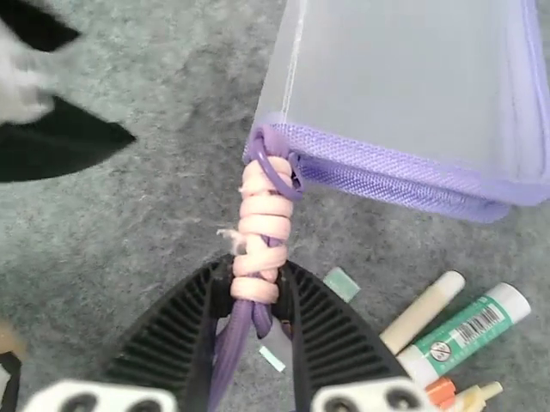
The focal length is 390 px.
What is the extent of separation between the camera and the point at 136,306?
208mm

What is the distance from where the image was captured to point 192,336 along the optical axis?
0.092m

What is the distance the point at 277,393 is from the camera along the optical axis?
0.682 ft

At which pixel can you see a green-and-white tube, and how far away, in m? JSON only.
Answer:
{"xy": [464, 330], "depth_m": 0.198}

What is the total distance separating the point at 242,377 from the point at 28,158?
15.6cm

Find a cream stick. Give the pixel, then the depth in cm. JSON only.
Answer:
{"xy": [421, 313], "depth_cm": 20.6}

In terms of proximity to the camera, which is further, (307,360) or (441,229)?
(441,229)

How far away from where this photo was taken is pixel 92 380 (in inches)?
3.02

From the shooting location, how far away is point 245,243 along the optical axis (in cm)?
11.7

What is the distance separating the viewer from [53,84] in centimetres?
21.9

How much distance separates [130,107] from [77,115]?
0.100 m

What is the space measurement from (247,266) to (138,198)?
0.125m

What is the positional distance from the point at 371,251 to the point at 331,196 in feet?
0.124

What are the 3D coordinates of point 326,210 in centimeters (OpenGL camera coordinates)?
(2.5, -0.2, -21.8)

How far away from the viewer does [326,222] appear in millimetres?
218

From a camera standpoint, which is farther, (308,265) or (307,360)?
(308,265)

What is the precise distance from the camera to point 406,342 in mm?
206

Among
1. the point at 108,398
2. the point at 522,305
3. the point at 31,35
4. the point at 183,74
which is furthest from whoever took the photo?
the point at 183,74

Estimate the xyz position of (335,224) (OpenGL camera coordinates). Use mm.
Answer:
(29, -10, -218)
